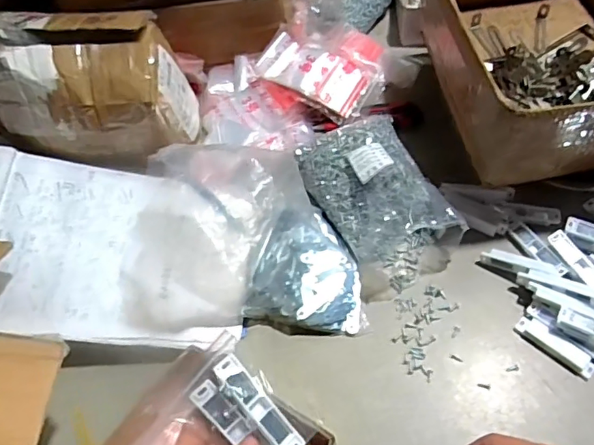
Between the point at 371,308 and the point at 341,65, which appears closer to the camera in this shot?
the point at 371,308

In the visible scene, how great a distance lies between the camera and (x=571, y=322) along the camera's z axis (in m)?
0.54

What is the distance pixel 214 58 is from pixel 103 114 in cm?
23.4

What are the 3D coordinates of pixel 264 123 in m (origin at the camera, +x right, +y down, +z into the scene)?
(-0.040, -0.132, 0.738)

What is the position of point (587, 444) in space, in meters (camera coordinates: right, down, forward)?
(0.297, 0.227, 0.501)

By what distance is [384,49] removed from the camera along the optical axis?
0.82 m

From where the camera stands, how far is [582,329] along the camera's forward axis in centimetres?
53.2

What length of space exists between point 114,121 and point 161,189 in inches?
3.60

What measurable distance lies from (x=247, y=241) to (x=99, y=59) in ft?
0.85

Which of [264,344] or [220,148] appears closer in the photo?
[264,344]

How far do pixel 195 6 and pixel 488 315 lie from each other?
54.3 cm

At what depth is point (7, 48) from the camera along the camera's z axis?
1.991ft

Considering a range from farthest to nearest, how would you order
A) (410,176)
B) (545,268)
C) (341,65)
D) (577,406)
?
(341,65)
(410,176)
(545,268)
(577,406)

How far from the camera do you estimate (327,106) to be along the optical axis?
0.73m

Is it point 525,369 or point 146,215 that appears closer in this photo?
point 525,369

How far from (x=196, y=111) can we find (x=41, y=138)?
183 millimetres

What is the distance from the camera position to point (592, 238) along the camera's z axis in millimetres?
599

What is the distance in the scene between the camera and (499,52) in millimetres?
691

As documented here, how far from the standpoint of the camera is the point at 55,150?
0.67 meters

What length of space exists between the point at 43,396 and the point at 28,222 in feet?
0.80

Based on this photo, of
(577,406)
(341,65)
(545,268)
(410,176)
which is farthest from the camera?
(341,65)

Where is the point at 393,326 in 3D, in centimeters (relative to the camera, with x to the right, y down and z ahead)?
(11.1, 11.9, 59.0)

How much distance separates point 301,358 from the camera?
57.6cm
